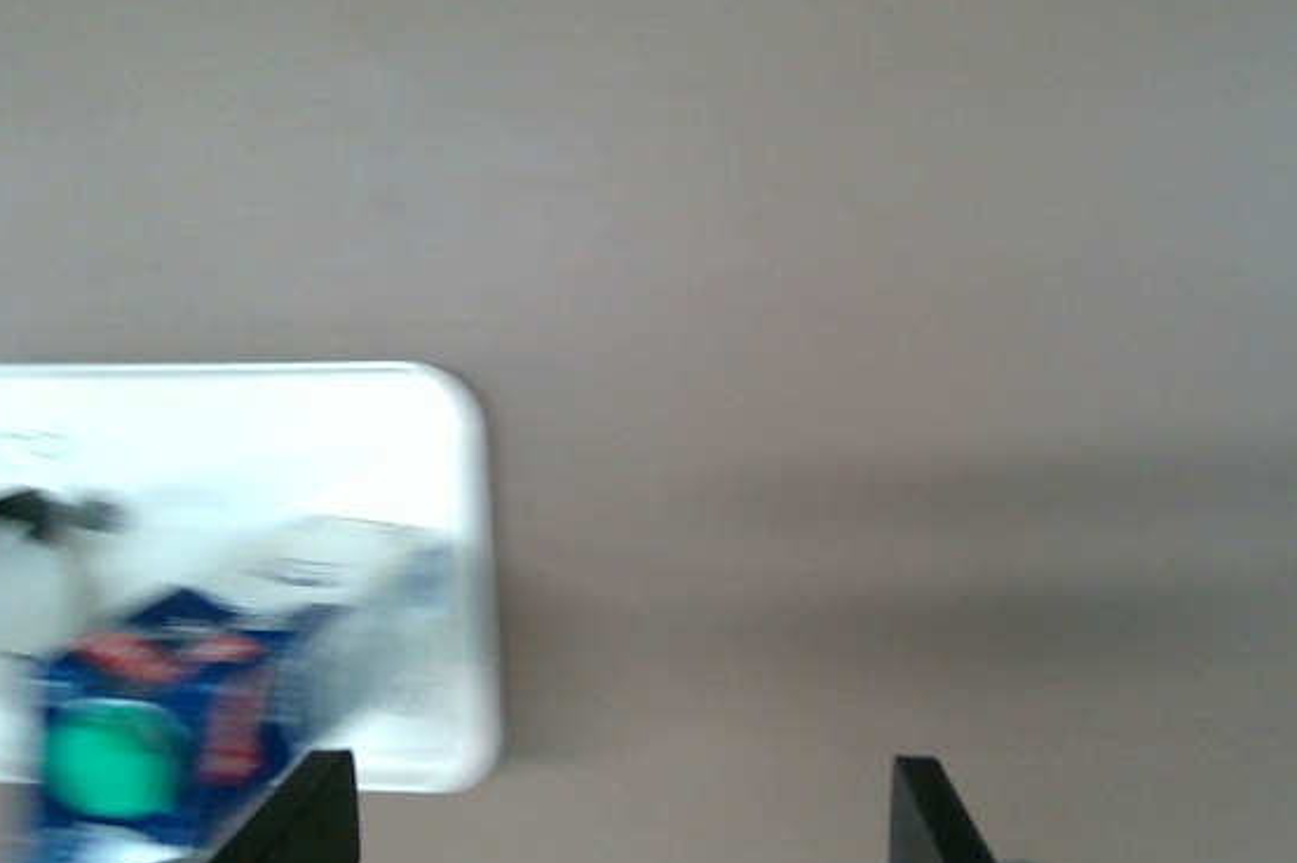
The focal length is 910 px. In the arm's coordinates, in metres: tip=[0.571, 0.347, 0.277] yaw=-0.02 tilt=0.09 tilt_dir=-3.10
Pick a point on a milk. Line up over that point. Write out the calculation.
Milk: at (160, 725)
Going straight down, the gripper lands at: (715, 502)
Gap right in the picture ~ -0.150 m
Gap up in the picture ~ -0.030 m
Picture right, in the arm's axes = (cos(yaw), sin(yaw)) = (cos(-0.02), sin(-0.02)) = (1.000, -0.020)
Picture up, in the arm's axes = (-sin(yaw), cos(yaw)) = (0.020, 1.000)
Move = gap right * picture right + gap up * picture up = -0.150 * (1.000, -0.020) + (-0.030) * (0.020, 1.000) = (-0.151, -0.027) m
Goal = tip + move = (0.571, 0.347) + (-0.151, -0.027) = (0.420, 0.320) m
Length of the move = sqrt((-0.151)**2 + (-0.027)**2) = 0.153 m
Lined up to begin with (within 0.02 m)? 0.153 >= 0.02, so no
